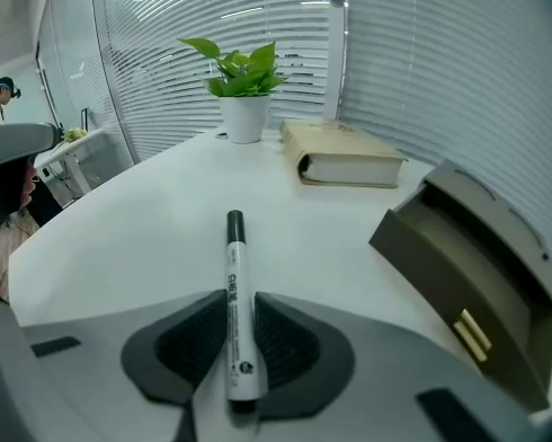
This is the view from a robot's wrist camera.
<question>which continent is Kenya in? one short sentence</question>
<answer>Kenya is in Africa.</answer>
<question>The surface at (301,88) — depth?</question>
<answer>The surface at (301,88) sits 363 millimetres from the camera.</answer>
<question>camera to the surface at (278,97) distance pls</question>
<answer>As far as I can tell, the surface at (278,97) is 394 millimetres from the camera.</answer>
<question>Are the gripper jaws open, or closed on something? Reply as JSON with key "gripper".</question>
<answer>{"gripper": "closed on something"}</answer>
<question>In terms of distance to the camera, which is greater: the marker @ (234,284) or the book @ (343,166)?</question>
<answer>In this photo, of the marker @ (234,284) and the book @ (343,166), the more distant one is the book.</answer>
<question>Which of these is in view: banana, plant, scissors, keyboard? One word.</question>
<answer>Plant</answer>
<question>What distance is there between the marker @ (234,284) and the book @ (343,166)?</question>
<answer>As the crow flies, the marker @ (234,284) to the book @ (343,166) is 196 millimetres.</answer>
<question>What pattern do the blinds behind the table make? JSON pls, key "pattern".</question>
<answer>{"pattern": "horizontal stripes"}</answer>
